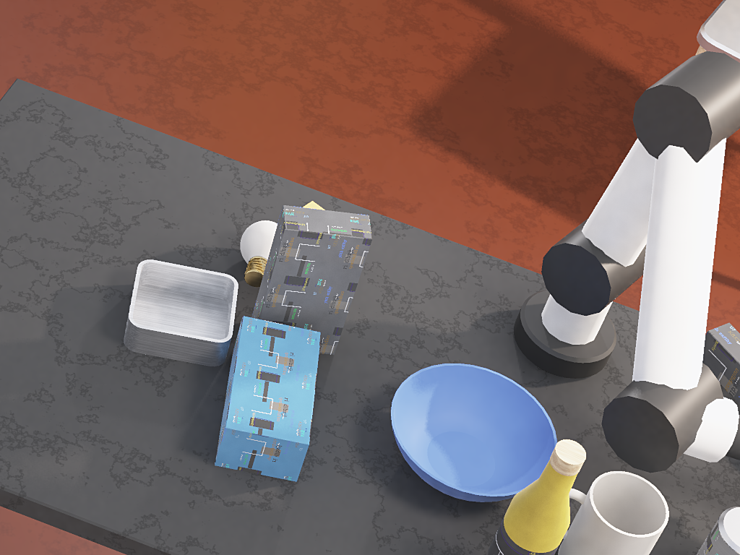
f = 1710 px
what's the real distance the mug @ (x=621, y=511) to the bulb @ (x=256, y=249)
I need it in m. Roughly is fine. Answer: 0.5 meters
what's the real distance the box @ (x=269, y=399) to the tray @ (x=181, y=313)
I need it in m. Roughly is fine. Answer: 0.2 meters
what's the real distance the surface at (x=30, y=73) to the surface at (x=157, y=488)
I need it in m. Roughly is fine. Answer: 1.8 meters
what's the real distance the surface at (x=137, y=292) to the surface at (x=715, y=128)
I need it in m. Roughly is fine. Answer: 0.7 meters
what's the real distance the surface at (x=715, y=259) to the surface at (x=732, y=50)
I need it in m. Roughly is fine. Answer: 0.5 meters
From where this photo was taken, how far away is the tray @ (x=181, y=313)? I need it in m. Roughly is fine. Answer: 1.9 meters
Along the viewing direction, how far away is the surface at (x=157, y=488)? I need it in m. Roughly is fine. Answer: 1.7 meters
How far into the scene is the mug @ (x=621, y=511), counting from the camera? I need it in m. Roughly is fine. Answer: 1.8 meters
